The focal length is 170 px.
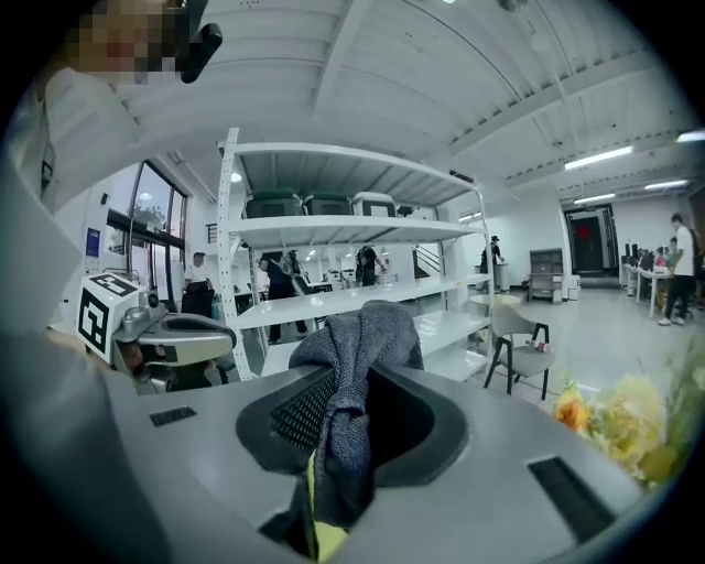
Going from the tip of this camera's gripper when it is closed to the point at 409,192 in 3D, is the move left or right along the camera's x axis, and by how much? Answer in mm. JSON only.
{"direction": "right", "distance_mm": 517}

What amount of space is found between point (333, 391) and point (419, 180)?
147.8 cm

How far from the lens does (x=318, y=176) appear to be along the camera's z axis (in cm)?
103.7

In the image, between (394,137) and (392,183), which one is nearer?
(392,183)

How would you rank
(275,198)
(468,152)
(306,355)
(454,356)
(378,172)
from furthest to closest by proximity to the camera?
(468,152) → (454,356) → (378,172) → (275,198) → (306,355)

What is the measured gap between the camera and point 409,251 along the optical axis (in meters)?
3.882

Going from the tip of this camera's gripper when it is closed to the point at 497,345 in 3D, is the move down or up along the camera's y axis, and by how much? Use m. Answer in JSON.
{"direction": "down", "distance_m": 0.400}

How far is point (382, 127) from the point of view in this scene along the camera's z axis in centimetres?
149.9

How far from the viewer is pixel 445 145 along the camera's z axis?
6.022ft

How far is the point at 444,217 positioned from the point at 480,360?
1.620m

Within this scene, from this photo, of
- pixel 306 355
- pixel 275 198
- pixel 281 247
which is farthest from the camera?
pixel 281 247

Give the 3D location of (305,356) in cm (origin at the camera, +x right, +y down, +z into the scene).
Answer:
(-3.2, 5.0, 10.4)

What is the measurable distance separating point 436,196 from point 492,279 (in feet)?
3.203

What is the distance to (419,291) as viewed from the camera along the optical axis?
966mm

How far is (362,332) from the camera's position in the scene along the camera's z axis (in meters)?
0.113

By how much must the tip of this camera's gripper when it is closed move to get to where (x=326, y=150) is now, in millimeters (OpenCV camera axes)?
(-139, -761, 649)

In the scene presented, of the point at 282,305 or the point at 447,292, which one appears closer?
the point at 282,305

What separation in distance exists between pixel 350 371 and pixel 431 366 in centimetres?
178.9

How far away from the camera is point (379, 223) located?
861 mm

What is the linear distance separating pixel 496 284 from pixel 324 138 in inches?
196.34

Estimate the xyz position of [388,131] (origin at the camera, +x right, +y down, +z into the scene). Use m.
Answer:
(0.405, -1.766, 1.545)

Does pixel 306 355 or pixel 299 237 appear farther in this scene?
pixel 299 237

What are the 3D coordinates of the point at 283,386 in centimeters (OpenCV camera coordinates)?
(-3.3, 4.9, 6.8)

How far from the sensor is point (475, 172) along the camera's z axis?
2.159m

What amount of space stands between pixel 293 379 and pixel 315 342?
3.3 centimetres

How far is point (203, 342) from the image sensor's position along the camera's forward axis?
13.1 cm

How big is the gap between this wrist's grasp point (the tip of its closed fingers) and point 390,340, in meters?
0.036
